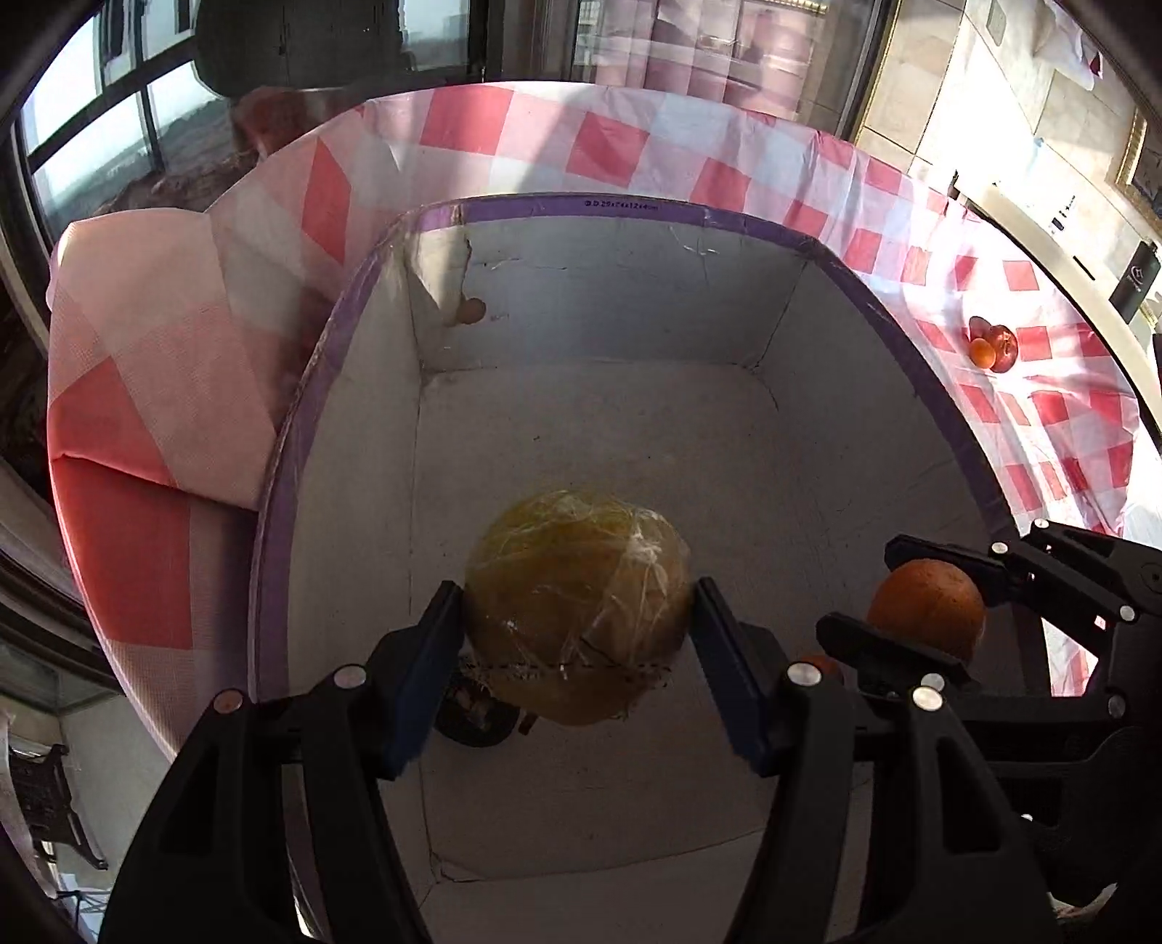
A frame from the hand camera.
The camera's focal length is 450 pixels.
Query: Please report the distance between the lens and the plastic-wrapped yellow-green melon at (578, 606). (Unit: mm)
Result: The depth is 93 mm.
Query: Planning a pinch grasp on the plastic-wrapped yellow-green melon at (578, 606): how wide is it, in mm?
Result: Close to 54 mm.
